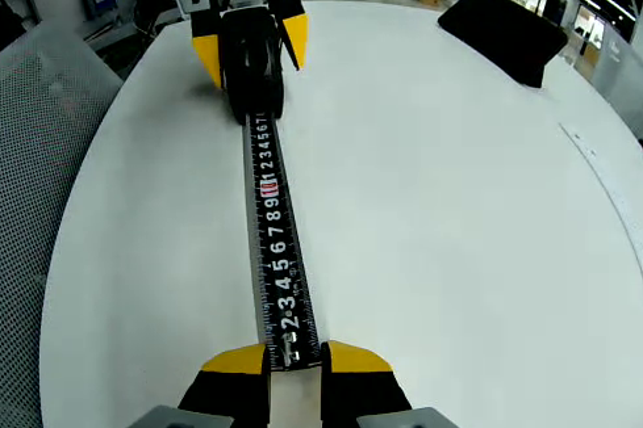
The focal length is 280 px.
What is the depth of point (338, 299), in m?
0.140
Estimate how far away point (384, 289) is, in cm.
14.1
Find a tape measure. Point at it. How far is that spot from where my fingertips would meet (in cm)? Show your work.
Where the fingertips would meet: at (304, 333), depth ≈ 12.5 cm
Tape measure: at (276, 255), depth ≈ 14.4 cm
Ahead = object depth − fingertip depth = 14.4 − 12.5 = 1.9 cm
Right of the fingertips ≈ -1.4 cm
Down from the fingertips ≈ -3.6 cm
Distance = √(ahead² + right² + down²) = √(1.9² + (-1.4)² + (-3.6)²) = 4.3 cm
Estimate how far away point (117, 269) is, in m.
0.153
